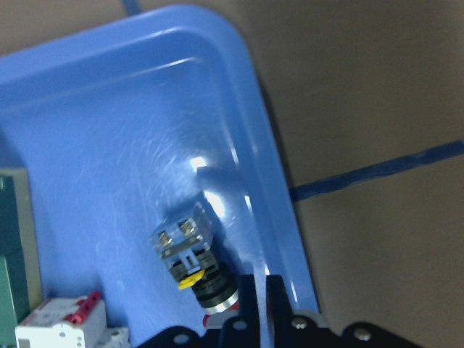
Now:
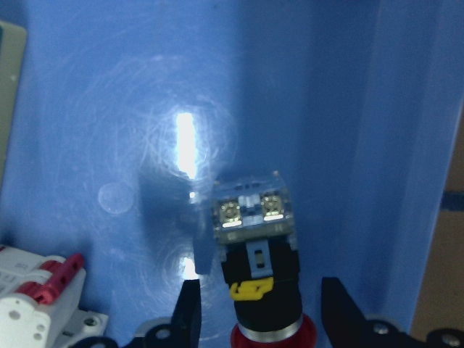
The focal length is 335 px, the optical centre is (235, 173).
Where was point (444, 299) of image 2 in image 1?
[376, 256]
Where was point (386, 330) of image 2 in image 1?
on the gripper
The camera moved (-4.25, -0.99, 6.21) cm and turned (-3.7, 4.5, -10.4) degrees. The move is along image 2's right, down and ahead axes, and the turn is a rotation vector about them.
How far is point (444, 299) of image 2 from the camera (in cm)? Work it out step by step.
Match in image 1: (376, 256)
Lens distortion: small
With the camera's turn undone = (376, 256) rotated by (3.7, -4.5, 10.4) degrees = (330, 252)
Parallax in x = 330 - 444 = -114 px
Pixels from centre = 330 - 235 = 95 px
Depth = (focal length × move right - pixels from centre × move ahead) / parallax = (335 × (-4.25) - 95 × 6.21) / (-114) = (-1423.75 - 589.95) / (-114) = -2013.7 / (-114) = 17.7 cm
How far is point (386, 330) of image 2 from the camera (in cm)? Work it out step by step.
Match in image 1: it moves with the camera, so can't triangulate
Depth ≈ 10.8 cm
